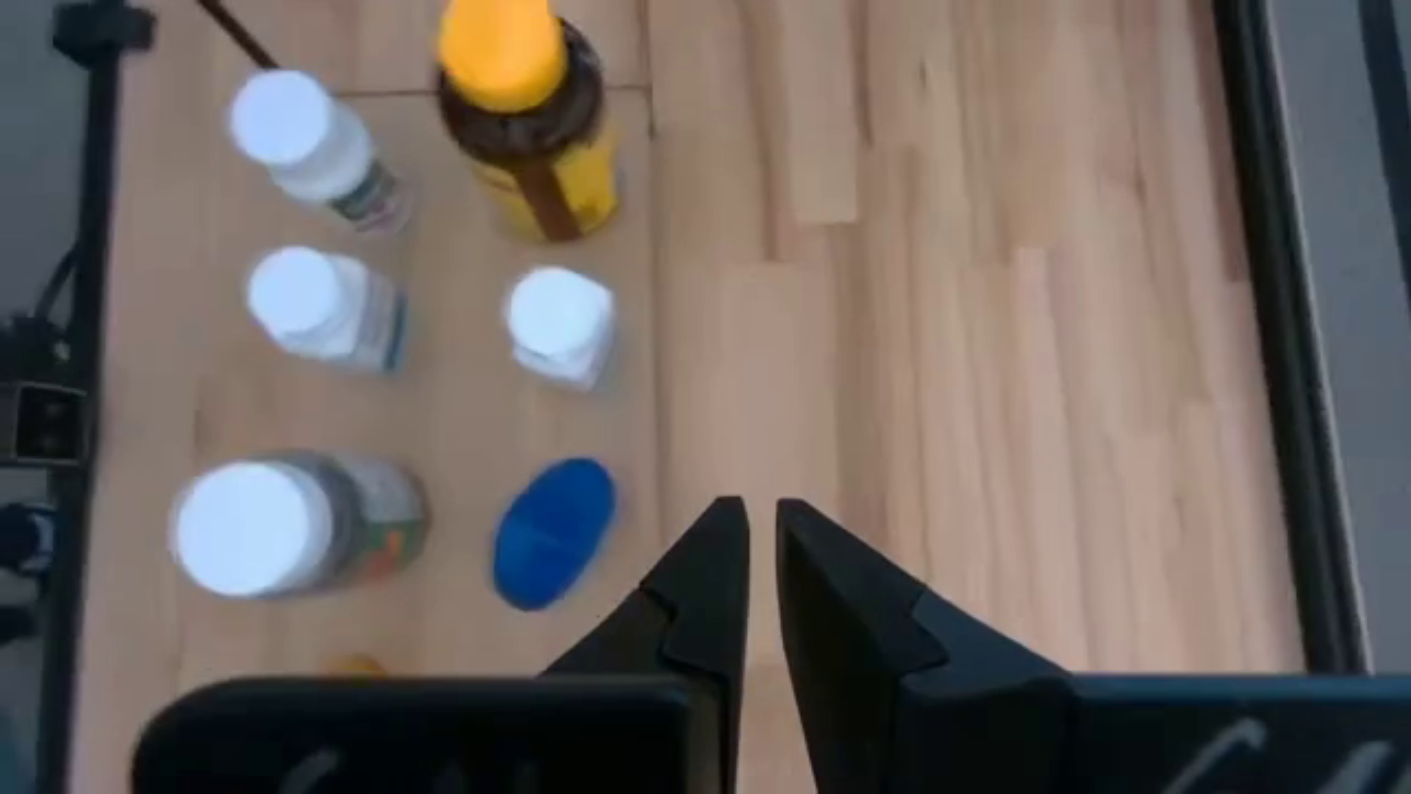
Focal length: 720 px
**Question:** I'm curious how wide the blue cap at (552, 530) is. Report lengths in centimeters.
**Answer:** It measures about 4.1 centimeters.

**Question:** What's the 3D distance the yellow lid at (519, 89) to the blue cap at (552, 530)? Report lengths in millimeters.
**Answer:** About 175 millimeters apart.

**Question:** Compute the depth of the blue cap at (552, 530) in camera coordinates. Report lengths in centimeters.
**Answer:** It's about 29.8 centimeters away.

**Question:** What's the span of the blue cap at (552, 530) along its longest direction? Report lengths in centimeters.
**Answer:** 6.9 centimeters or so.

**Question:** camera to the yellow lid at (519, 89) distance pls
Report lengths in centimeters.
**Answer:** I'd estimate 27.7 centimeters.

